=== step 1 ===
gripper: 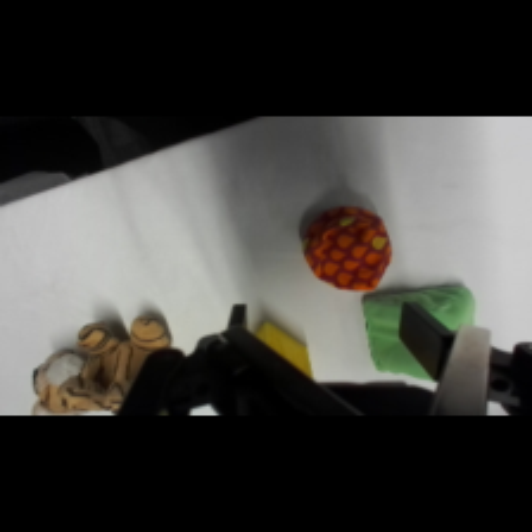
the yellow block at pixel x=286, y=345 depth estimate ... 0.28 metres.
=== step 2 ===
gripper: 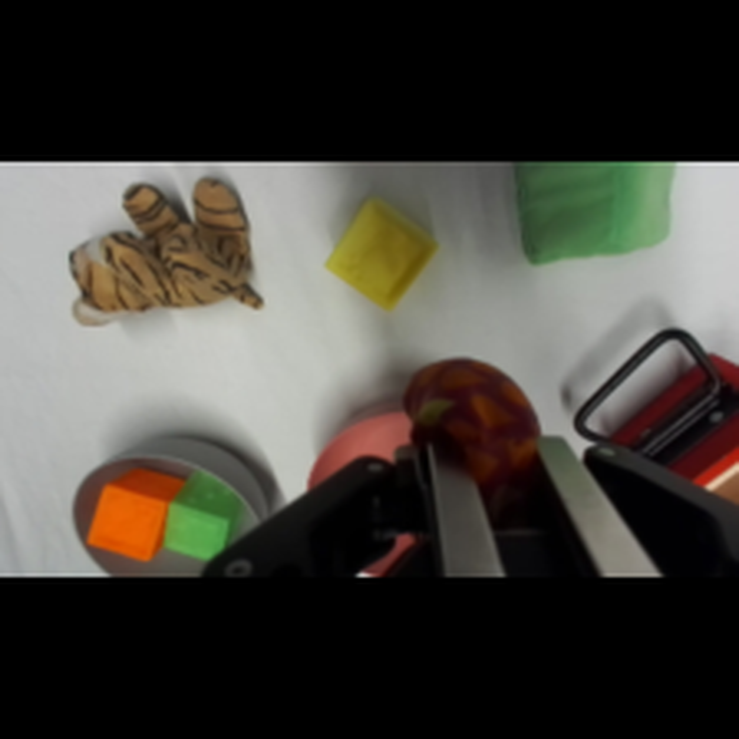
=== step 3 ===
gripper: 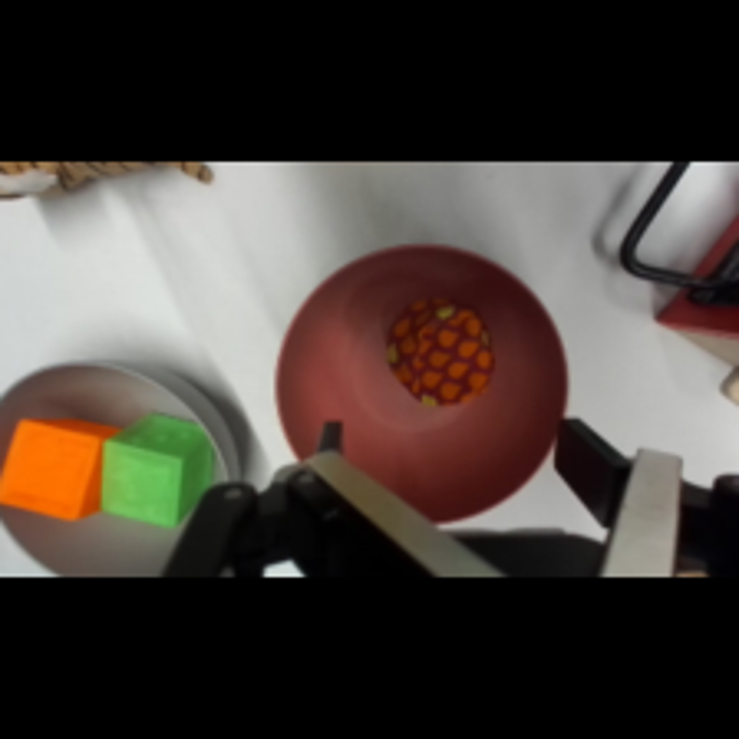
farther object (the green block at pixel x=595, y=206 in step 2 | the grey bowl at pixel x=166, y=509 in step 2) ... The grey bowl.
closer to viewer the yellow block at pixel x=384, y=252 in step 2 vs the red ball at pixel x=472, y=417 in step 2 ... The red ball.
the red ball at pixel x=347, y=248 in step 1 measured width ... 0.07 metres.
